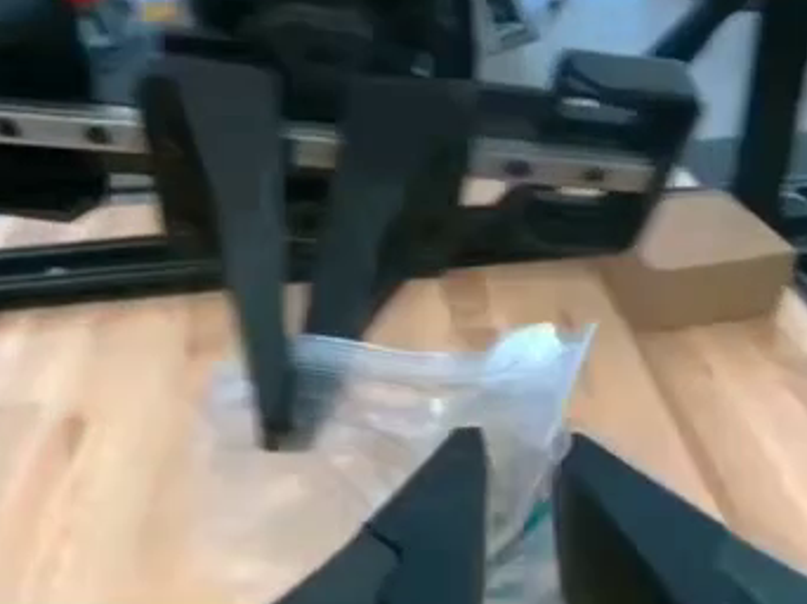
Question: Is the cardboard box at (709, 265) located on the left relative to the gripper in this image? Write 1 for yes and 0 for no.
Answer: 0

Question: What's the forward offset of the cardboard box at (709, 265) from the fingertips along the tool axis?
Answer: Roughly 41.2 centimeters

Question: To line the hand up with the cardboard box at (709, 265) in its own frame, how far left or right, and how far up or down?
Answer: Right 16.2 centimeters, down 7.5 centimeters

